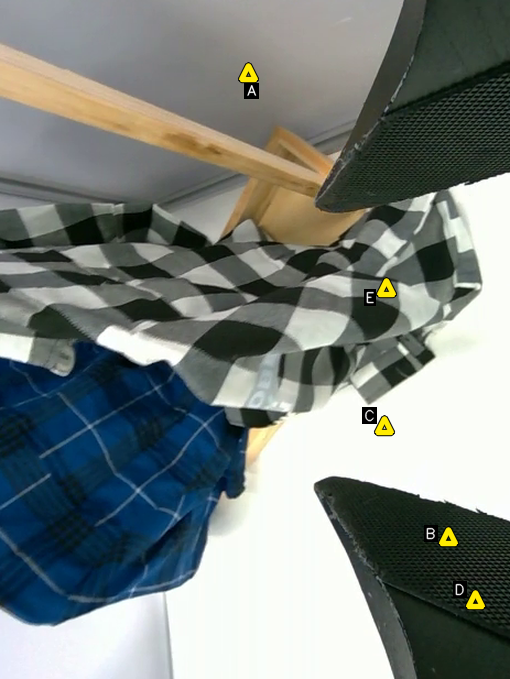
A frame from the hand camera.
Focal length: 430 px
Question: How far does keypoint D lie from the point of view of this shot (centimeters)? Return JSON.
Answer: {"answer_cm": 7.8}

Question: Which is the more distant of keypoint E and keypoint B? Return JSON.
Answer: {"answer": "keypoint E"}

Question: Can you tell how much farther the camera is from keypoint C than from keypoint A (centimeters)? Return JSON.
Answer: {"answer_cm": 9.0}

